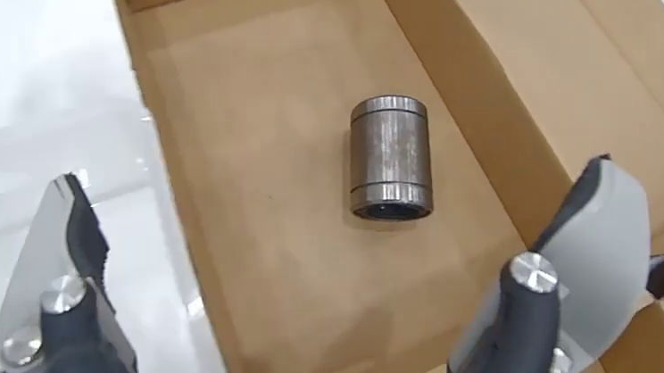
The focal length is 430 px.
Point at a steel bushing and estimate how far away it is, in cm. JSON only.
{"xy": [390, 155], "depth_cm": 25.3}
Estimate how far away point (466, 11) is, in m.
0.28
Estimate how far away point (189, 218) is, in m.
0.27
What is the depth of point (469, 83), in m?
0.30
